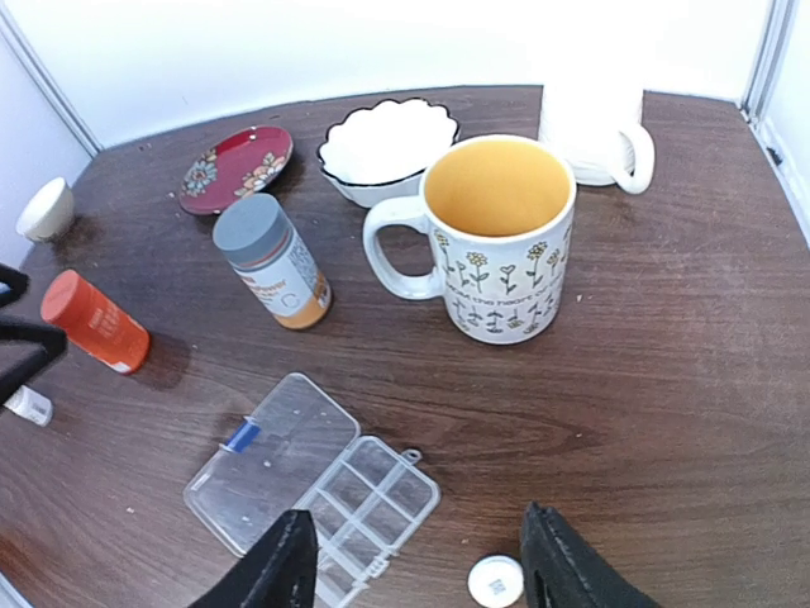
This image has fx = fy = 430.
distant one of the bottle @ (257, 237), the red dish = red dish
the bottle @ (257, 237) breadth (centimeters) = 5.0
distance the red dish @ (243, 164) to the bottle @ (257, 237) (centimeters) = 28.5
